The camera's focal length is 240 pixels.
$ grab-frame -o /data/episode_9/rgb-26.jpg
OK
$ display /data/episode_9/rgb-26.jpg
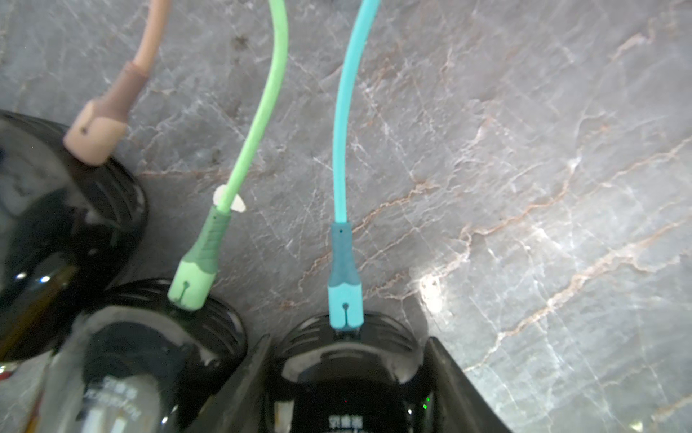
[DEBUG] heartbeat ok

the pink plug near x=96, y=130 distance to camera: 2.7 inches.
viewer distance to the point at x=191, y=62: 3.1 inches.
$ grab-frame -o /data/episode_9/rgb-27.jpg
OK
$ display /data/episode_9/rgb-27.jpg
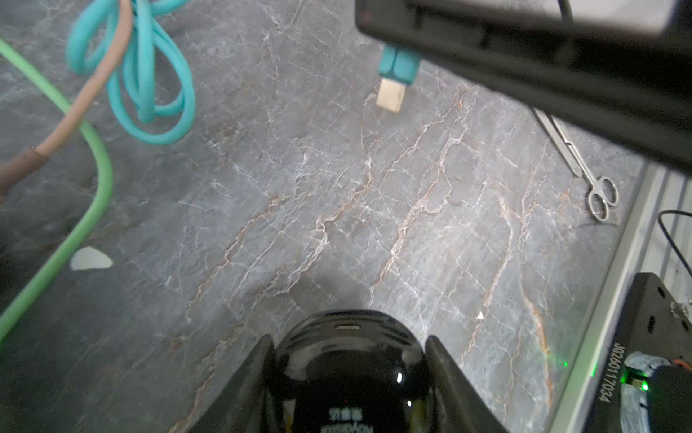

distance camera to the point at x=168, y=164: 4.3 inches.
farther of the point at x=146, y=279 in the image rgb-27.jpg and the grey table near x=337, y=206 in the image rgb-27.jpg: The grey table near x=337, y=206 in the image rgb-27.jpg.
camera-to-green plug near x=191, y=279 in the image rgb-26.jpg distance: 3.0 inches.
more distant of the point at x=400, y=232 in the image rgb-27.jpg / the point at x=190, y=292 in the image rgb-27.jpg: The point at x=400, y=232 in the image rgb-27.jpg.
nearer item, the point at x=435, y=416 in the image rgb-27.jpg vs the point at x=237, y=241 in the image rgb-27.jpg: The point at x=435, y=416 in the image rgb-27.jpg.
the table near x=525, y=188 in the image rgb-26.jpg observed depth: 3.4 inches.
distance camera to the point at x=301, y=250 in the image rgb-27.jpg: 4.7 inches.
